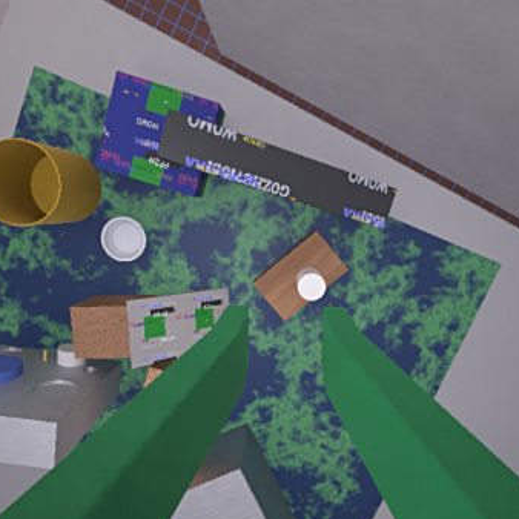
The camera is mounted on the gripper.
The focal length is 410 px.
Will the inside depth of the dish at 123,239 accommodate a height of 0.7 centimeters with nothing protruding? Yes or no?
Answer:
Yes.
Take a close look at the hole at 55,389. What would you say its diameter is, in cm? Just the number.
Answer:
4.2
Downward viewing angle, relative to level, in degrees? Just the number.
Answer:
82
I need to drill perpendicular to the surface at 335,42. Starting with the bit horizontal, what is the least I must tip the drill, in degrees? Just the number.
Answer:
0
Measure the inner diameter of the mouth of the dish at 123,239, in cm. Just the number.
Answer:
4.6
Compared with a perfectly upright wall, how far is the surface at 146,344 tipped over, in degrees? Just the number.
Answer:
57
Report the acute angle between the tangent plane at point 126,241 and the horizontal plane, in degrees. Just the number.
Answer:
1
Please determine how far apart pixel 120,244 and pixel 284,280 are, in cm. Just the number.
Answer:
20.2
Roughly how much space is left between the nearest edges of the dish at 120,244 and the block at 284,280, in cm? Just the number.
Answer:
13.3
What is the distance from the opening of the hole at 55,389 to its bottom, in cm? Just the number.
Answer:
0.4
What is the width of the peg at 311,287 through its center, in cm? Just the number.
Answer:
2.8
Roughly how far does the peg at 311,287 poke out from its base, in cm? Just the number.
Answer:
4.5
